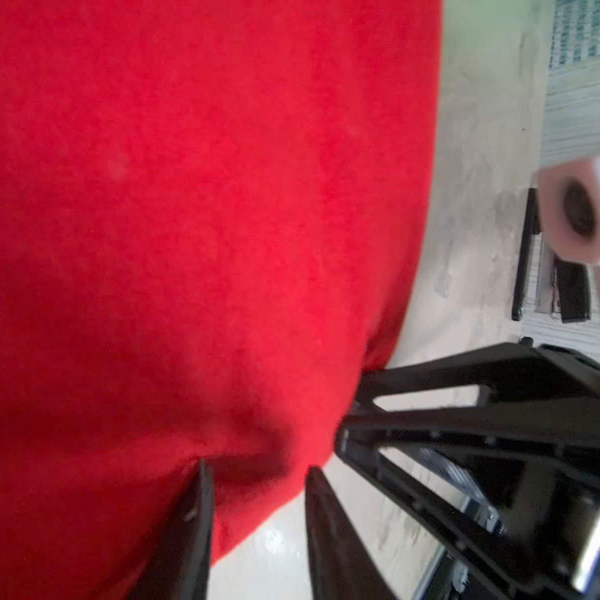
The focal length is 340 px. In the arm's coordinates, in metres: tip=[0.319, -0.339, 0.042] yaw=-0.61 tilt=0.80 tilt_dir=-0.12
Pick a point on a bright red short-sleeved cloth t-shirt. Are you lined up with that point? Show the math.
Bright red short-sleeved cloth t-shirt: at (112, 198)
Where the gripper would land if lowered straight down: (225, 460)
Error right in the picture ≈ -0.035 m
Error up in the picture ≈ 0.071 m
Picture right, in the arm's axes = (cos(yaw), sin(yaw)) = (cos(-0.61), sin(-0.61)) = (0.820, -0.573)
Picture up, in the arm's axes = (-sin(yaw), cos(yaw)) = (0.573, 0.820)
Move = error right × picture right + error up × picture up = -0.035 × (0.820, -0.573) + 0.071 × (0.573, 0.820) = (0.012, 0.078) m
Goal = tip + move = (0.319, -0.339) + (0.012, 0.078) = (0.331, -0.261) m
Length of the move = √(0.012² + 0.078²) = 0.079 m
Lined up (within 0.02 m)? 0.079 ≥ 0.02, so no
